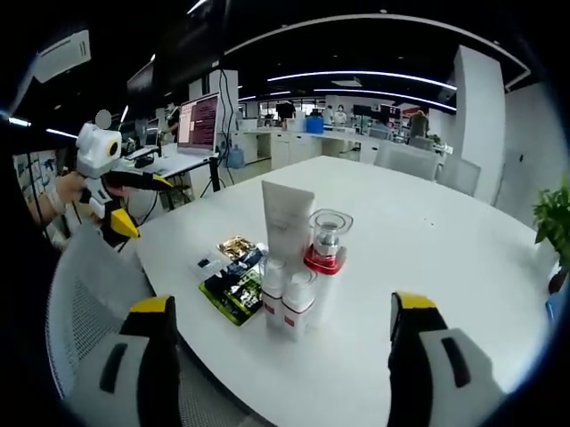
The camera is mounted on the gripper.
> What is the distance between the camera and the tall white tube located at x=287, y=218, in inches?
The depth is 7 inches.
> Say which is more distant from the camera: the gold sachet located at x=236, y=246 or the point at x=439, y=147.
Looks like the point at x=439, y=147.
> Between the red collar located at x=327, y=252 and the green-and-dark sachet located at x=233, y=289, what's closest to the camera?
The red collar, it seems.
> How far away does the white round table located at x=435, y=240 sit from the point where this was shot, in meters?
It's 0.37 meters away.
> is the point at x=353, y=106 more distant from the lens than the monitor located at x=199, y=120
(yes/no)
yes
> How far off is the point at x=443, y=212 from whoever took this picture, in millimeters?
Around 498 millimeters.
